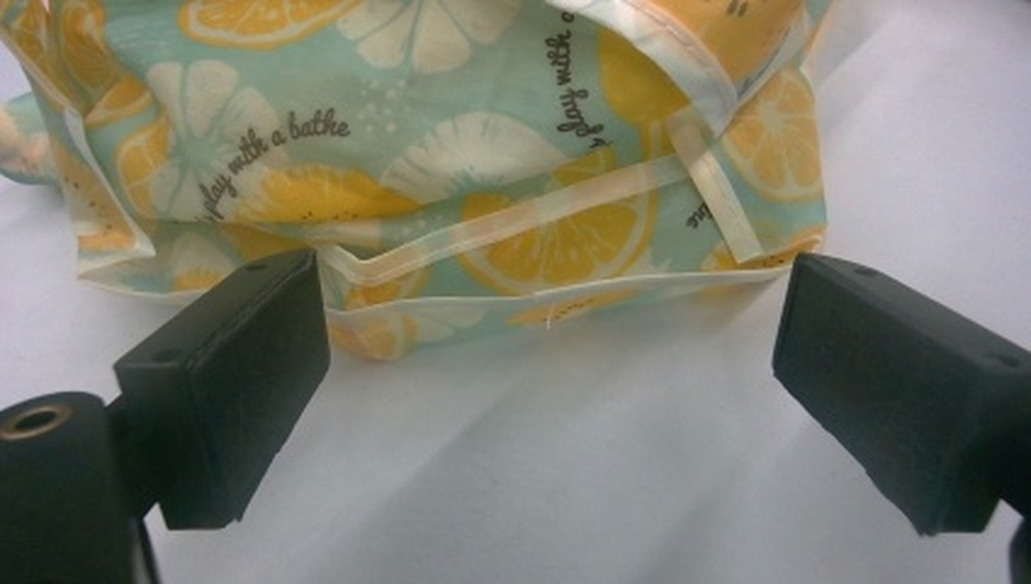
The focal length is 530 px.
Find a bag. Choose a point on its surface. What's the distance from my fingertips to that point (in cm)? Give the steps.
Where the fingertips would meet: at (562, 301), depth ≈ 11.2 cm
Bag: at (536, 161), depth ≈ 10.8 cm
Ahead = object depth − fingertip depth = 10.8 − 11.2 = -0.4 cm
Right of the fingertips ≈ -0.6 cm
Down from the fingertips ≈ -2.9 cm
Distance = √(ahead² + right² + down²) = √((-0.4)² + (-0.6)² + (-2.9)²) = 3.0 cm
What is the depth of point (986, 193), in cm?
14.3
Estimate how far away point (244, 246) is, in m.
0.14
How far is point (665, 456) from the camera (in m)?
0.11
